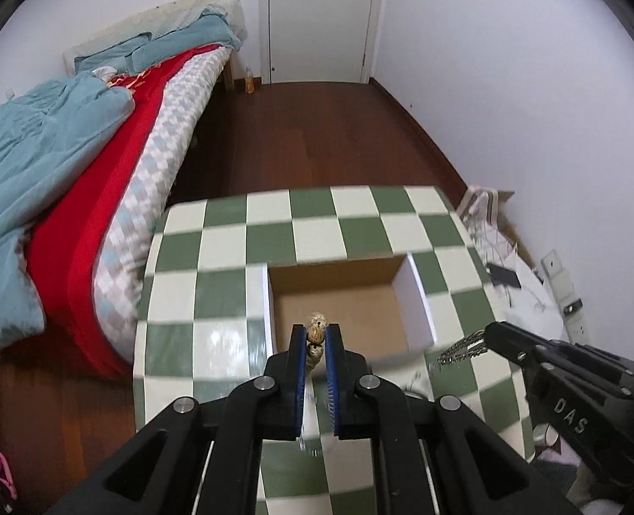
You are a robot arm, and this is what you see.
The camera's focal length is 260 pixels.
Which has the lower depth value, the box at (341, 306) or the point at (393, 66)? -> the box at (341, 306)
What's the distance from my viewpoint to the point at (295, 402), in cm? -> It's roughly 7.0 cm from the lens.
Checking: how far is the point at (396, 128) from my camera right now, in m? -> Roughly 1.518 m.
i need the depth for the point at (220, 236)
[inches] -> Around 15.7 in.
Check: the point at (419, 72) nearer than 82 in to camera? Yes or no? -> Yes.
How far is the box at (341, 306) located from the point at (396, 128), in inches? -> 61.8 in
